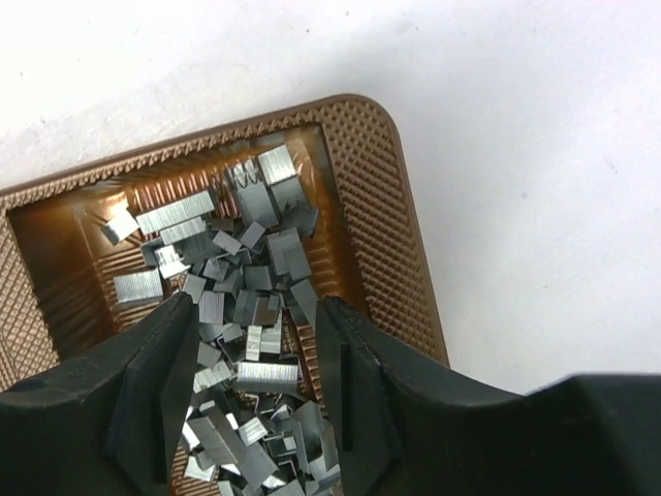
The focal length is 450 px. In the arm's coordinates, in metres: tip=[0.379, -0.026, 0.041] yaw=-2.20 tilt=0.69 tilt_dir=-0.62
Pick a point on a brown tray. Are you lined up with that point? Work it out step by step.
Brown tray: pixel (2, 262)
Where the gripper would land if it went straight down: (257, 283)
Gap right in the picture: about -0.075 m
Gap up in the picture: about 0.016 m
Picture right, in the arm's axes = (cos(yaw), sin(yaw)) = (cos(-2.20), sin(-2.20)) = (-0.589, -0.808)
Picture up, in the arm's axes = (-sin(yaw), cos(yaw)) = (0.808, -0.589)
Move = gap right * picture right + gap up * picture up = -0.075 * (-0.589, -0.808) + 0.016 * (0.808, -0.589) = (0.057, 0.051) m
Goal = tip + move = (0.379, -0.026) + (0.057, 0.051) = (0.436, 0.025) m
Distance to move = sqrt(0.057^2 + 0.051^2) = 0.076 m
Lined up (within 0.02 m)? 0.076 >= 0.02, so no
